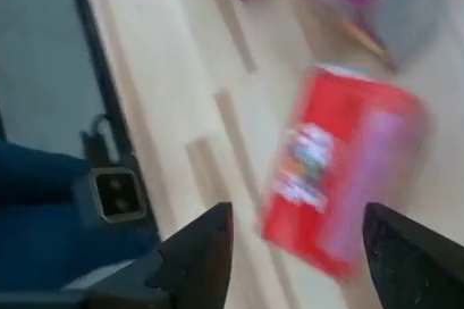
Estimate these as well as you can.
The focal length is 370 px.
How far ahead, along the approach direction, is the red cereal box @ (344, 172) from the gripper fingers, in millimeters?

around 22 mm

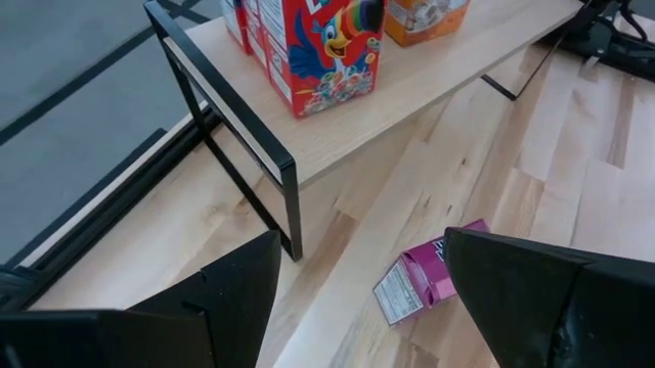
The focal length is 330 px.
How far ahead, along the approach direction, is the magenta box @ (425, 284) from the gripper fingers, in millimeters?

around 96 mm

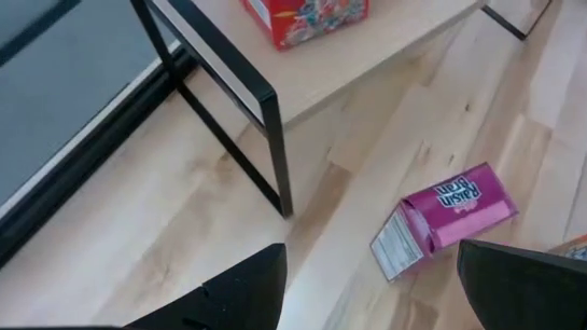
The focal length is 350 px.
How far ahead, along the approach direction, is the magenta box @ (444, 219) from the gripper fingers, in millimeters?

around 109 mm

